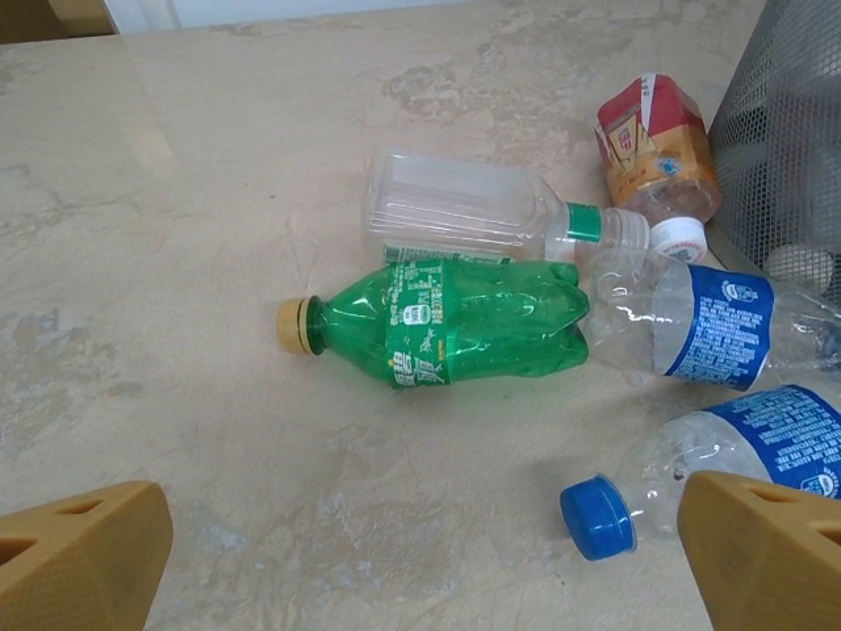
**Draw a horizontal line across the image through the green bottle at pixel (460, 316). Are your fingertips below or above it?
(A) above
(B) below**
B

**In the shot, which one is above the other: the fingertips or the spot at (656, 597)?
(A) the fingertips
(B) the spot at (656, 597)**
A

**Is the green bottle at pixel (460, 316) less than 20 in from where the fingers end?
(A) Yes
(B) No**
A

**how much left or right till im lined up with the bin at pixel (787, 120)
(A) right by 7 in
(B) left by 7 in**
A

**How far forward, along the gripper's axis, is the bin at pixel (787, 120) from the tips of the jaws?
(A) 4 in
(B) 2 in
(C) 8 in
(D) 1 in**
C

